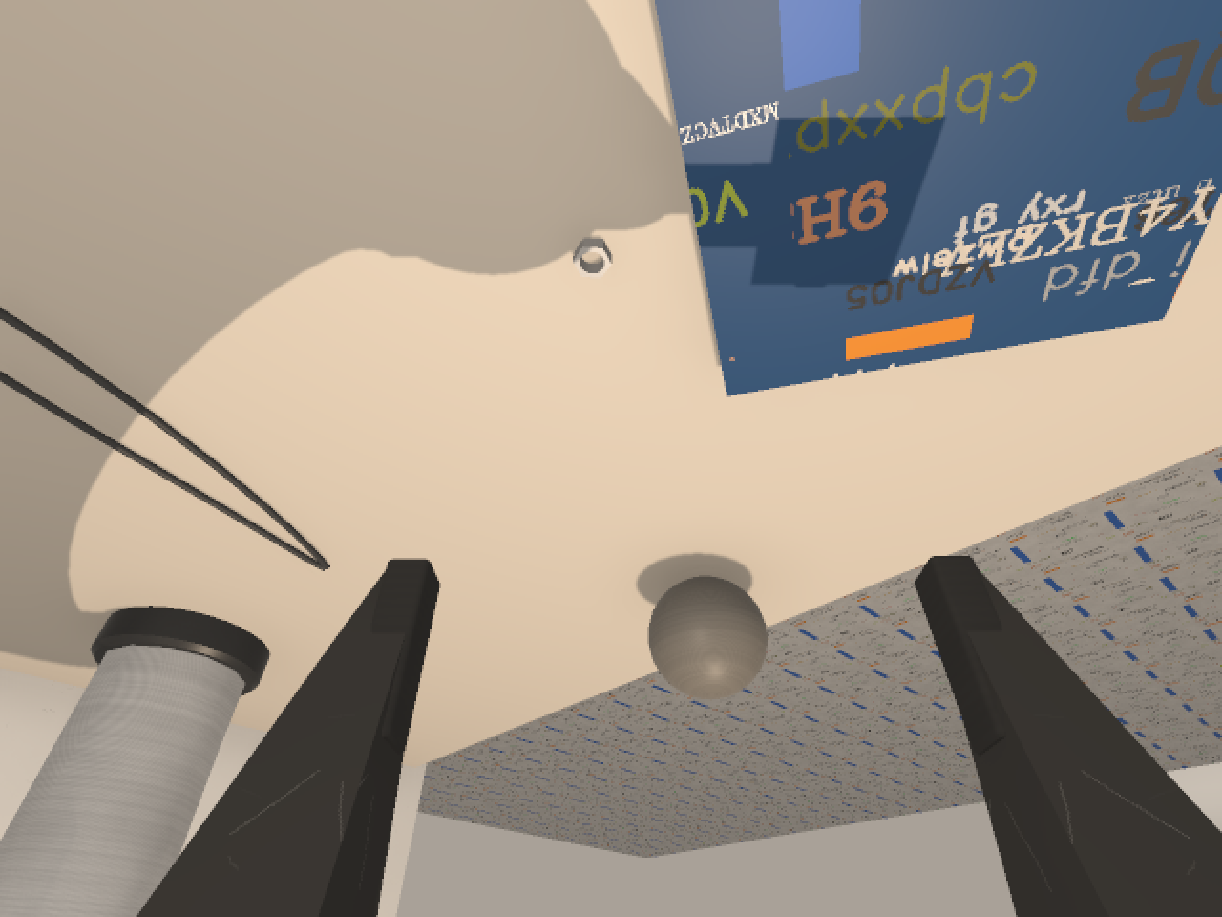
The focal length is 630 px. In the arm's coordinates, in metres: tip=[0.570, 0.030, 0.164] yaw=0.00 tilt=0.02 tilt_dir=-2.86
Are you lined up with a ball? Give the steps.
Ball: pixel (707, 637)
Where the gripper would land: (661, 284)
Offset right in the picture ≈ 0.025 m
Offset up in the picture ≈ -0.151 m
Picture right, in the arm's axes = (cos(yaw), sin(yaw)) = (cos(0.00), sin(0.00)) = (1.000, 0.000)
Picture up, in the arm's axes = (-sin(yaw), cos(yaw)) = (0.000, 1.000)
Move = offset right · picture right + offset up · picture up = 0.025 · (1.000, 0.000) + (-0.151) · (0.000, 1.000) = (0.025, -0.151) m
New position = tip + move = (0.570, 0.030) + (0.025, -0.151) = (0.595, -0.121) m
Distance to move = √(0.025² + (-0.151)²) = 0.153 m
Lined up (within 0.02 m)? 0.153 ≥ 0.02, so no
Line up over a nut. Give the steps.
Nut: pixel (587, 266)
Where the gripper would land: (661, 284)
Offset right in the picture ≈ -0.022 m
Offset up in the picture ≈ 0.008 m
Picture right, in the arm's axes = (cos(yaw), sin(yaw)) = (cos(0.00), sin(0.00)) = (1.000, 0.000)
Picture up, in the arm's axes = (-sin(yaw), cos(yaw)) = (0.000, 1.000)
Move = offset right · picture right + offset up · picture up = -0.022 · (1.000, 0.000) + 0.008 · (0.000, 1.000) = (-0.022, 0.008) m
New position = tip + move = (0.570, 0.030) + (-0.022, 0.008) = (0.548, 0.038) m
Distance to move = √((-0.022)² + 0.008²) = 0.023 m
Lined up before the move (within 0.02 m)? 0.023 ≥ 0.02, so no
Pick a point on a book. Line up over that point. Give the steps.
Book: pixel (940, 172)
Where the gripper would land: (661, 284)
Offset right in the picture ≈ 0.064 m
Offset up in the picture ≈ 0.040 m
Picture right, in the arm's axes = (cos(yaw), sin(yaw)) = (cos(0.00), sin(0.00)) = (1.000, 0.000)
Picture up, in the arm's axes = (-sin(yaw), cos(yaw)) = (0.000, 1.000)
Move = offset right · picture right + offset up · picture up = 0.064 · (1.000, 0.000) + 0.040 · (0.000, 1.000) = (0.064, 0.040) m
New position = tip + move = (0.570, 0.030) + (0.064, 0.040) = (0.634, 0.070) m
Distance to move = √(0.064² + 0.040²) = 0.075 m
Lined up before the move (within 0.02 m)? 0.075 ≥ 0.02, so no
